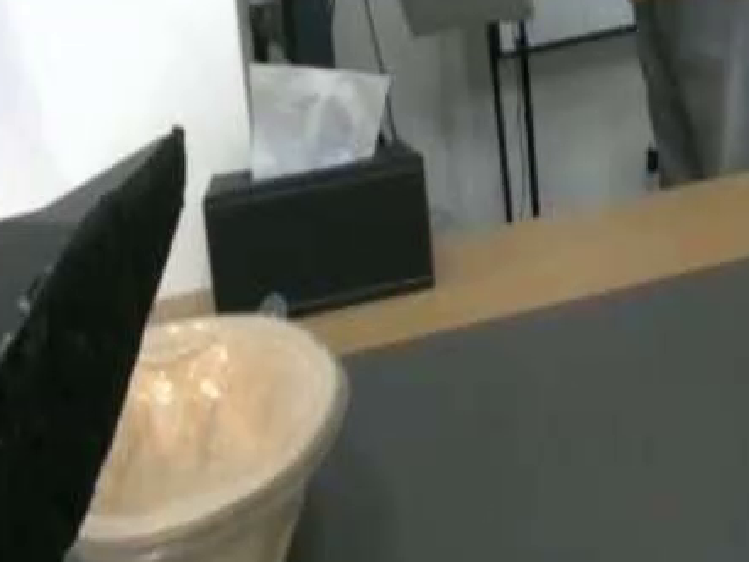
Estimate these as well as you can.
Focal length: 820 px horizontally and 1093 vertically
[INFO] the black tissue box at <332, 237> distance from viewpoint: 738mm
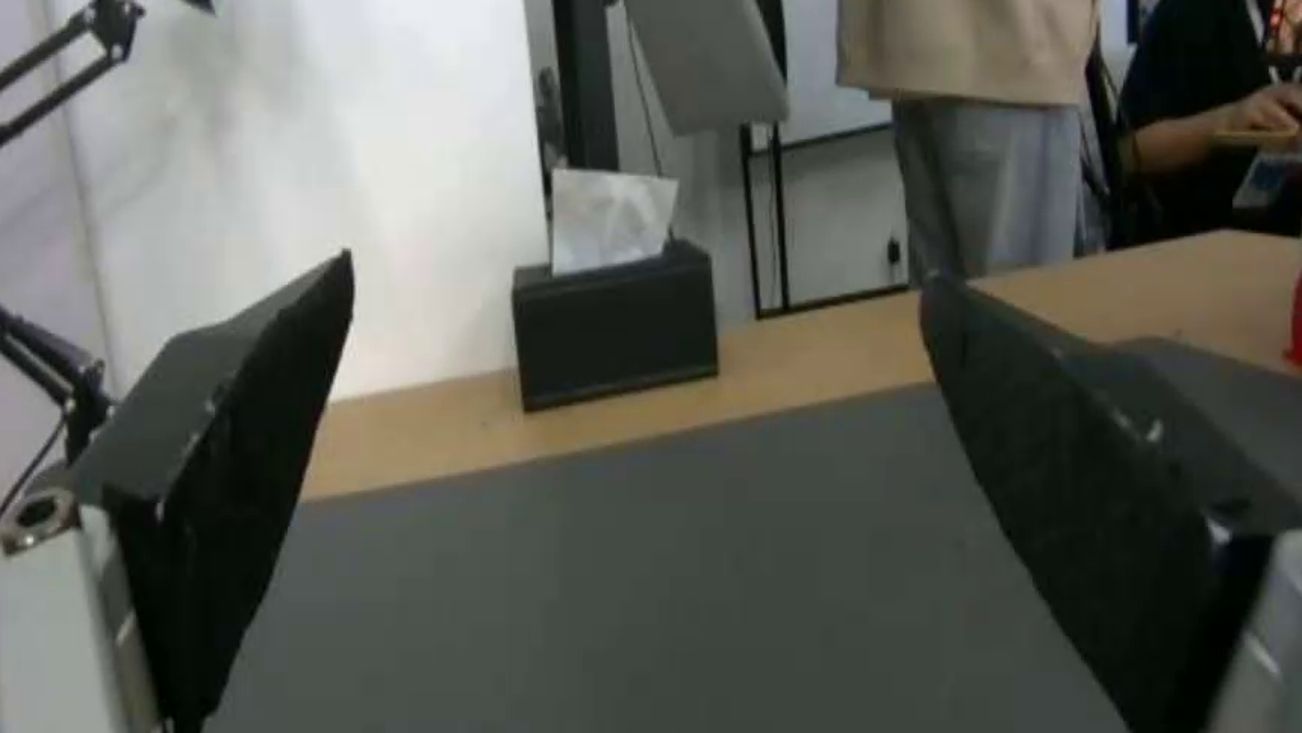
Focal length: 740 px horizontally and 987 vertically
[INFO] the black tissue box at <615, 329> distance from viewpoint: 724mm
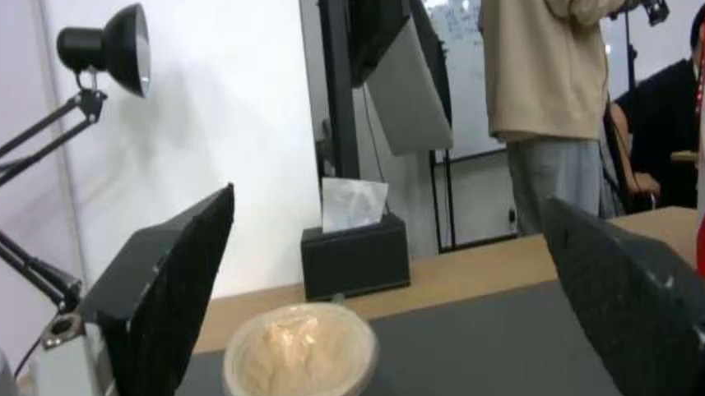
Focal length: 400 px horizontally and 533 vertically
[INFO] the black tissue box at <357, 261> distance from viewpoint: 747mm
